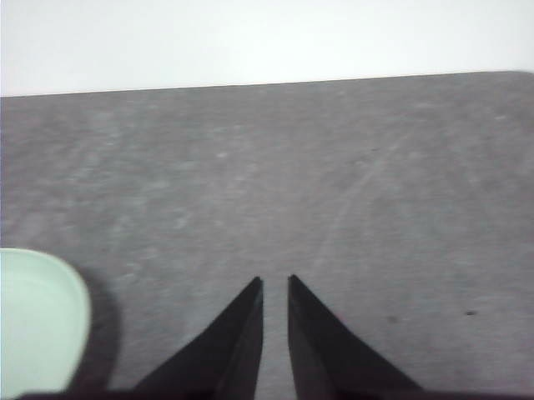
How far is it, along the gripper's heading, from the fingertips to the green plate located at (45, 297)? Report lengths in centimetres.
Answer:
Close to 11.8 centimetres.
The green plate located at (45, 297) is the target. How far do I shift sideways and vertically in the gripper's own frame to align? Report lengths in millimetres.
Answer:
It's 161 millimetres to the left and 89 millimetres down.
